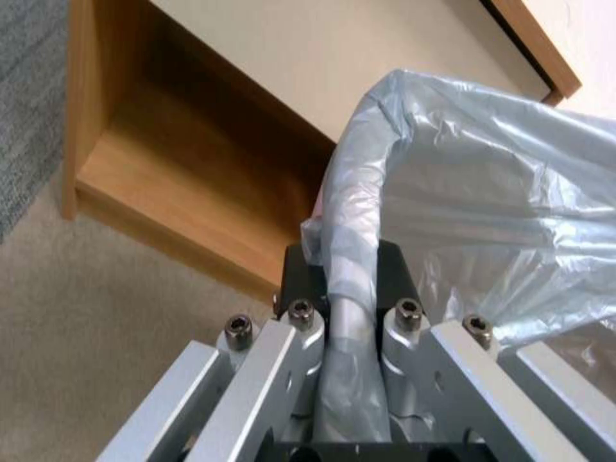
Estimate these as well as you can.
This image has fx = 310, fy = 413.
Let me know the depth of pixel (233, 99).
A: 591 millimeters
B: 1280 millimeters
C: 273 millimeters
A
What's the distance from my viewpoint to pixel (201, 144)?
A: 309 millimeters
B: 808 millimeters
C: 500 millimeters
C
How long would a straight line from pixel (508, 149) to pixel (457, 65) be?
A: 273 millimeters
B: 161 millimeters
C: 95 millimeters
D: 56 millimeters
B
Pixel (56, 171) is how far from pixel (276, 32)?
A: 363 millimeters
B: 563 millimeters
A
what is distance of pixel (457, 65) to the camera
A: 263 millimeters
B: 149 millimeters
A
